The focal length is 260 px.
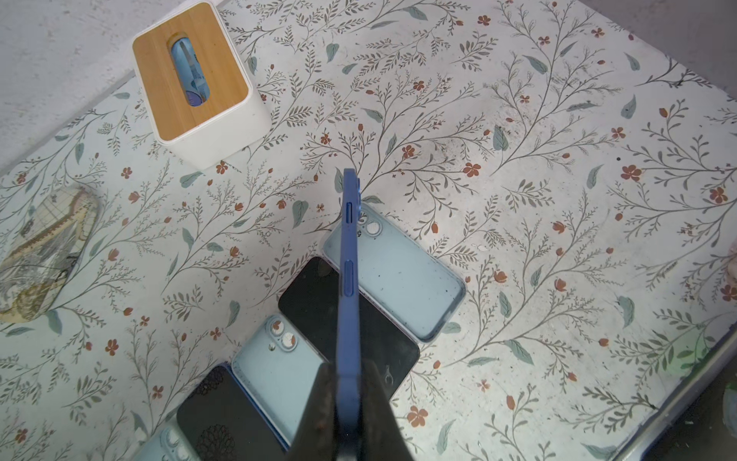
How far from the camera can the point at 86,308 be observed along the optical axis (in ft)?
1.044

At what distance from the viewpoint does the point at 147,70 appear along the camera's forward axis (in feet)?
1.054

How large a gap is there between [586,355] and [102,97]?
70.0cm

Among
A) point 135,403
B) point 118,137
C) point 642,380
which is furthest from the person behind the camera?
point 118,137

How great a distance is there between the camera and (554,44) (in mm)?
327

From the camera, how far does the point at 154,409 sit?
0.917ft

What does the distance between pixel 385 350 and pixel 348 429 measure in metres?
0.205

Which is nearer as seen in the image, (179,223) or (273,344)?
(273,344)

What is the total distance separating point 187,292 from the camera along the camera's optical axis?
307mm

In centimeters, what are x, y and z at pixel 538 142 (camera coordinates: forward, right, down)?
(29.9, 22.3, -9.3)

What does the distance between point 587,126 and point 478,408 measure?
0.314 meters

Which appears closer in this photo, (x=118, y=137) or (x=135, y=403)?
(x=135, y=403)

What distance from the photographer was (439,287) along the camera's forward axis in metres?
0.272

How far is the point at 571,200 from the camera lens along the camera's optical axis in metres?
0.279

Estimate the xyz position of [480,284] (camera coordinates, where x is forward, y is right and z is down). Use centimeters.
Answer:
(26.9, 14.0, 5.5)

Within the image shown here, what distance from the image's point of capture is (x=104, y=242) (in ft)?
1.109

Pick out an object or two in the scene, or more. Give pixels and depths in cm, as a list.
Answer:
- dark blue phone (349,259): 10.8 cm

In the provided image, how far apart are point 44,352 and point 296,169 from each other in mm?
367
